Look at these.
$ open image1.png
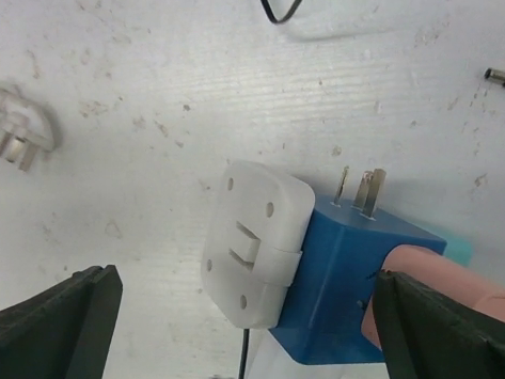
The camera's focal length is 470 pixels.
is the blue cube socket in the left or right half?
right
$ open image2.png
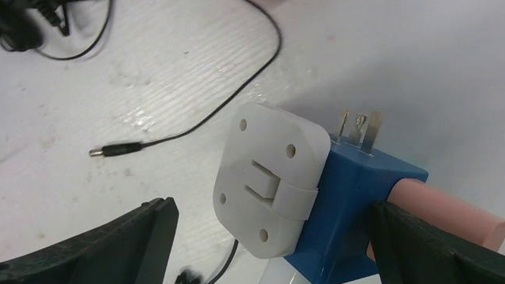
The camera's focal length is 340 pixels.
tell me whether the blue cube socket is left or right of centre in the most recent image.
right
